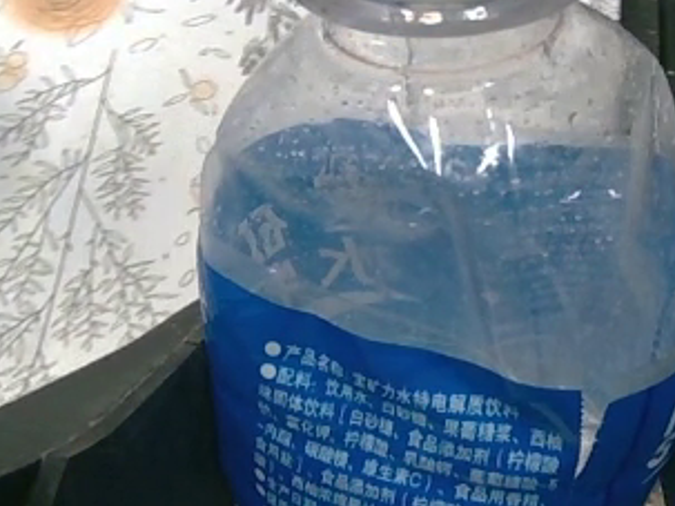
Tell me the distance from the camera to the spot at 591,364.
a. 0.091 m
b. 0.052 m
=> a.
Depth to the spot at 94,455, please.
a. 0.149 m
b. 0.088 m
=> b.
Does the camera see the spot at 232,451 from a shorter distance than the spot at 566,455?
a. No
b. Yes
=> a.
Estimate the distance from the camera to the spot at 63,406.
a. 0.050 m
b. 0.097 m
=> b.
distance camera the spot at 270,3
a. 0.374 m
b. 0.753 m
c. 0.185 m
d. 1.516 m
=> a.
